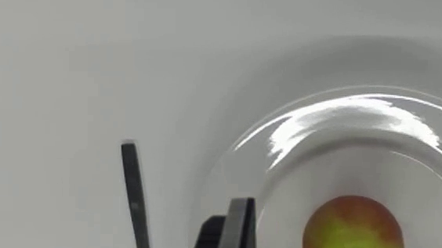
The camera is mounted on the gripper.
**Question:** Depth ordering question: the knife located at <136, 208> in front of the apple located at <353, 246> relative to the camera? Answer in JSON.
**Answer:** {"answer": false}

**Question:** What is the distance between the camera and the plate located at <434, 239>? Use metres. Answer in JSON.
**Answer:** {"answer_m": 0.376}

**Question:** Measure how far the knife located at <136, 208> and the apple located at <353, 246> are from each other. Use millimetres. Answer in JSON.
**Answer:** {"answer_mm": 173}

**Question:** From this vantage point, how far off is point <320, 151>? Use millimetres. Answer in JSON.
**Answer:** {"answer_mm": 377}

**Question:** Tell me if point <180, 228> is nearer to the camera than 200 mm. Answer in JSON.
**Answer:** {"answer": false}

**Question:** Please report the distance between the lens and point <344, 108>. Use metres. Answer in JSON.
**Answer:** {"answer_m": 0.361}

